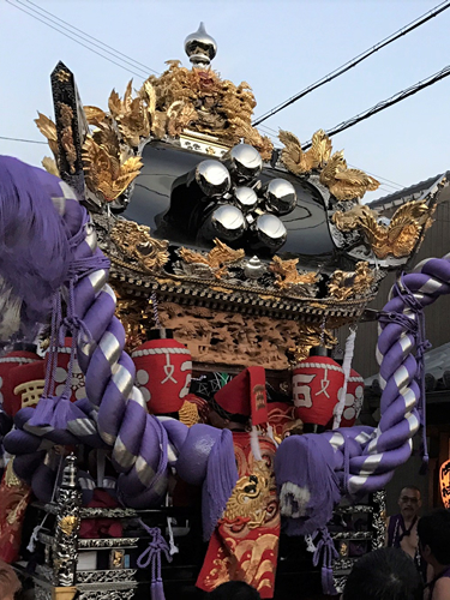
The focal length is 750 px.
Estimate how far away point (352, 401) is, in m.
4.795
